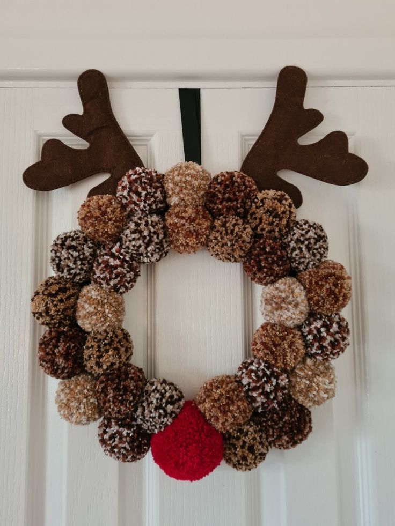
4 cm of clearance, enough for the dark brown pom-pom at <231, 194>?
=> no
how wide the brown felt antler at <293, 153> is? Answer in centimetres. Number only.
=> 16.3
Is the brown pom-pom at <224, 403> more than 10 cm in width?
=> no
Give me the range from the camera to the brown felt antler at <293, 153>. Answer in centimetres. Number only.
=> 57.2
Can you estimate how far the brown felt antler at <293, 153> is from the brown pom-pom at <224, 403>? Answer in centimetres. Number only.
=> 33.6
